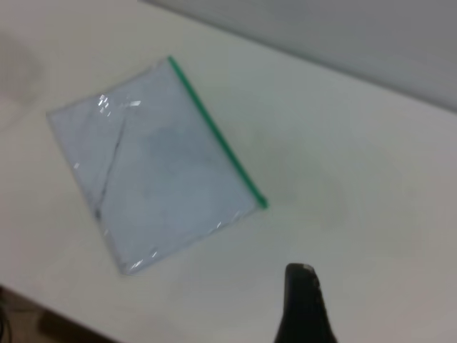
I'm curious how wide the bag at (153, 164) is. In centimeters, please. 23.2 centimeters.
